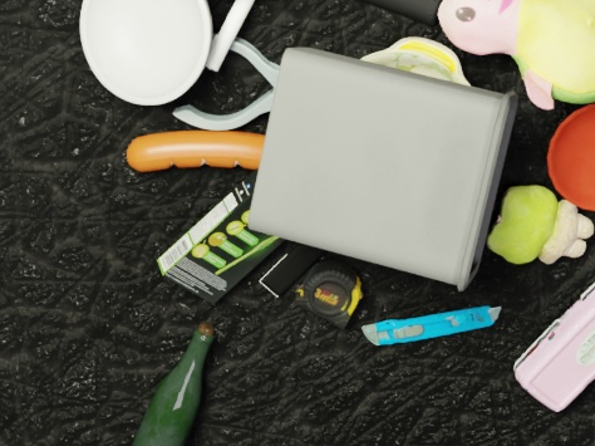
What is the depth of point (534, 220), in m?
1.236
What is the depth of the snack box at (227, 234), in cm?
122.3
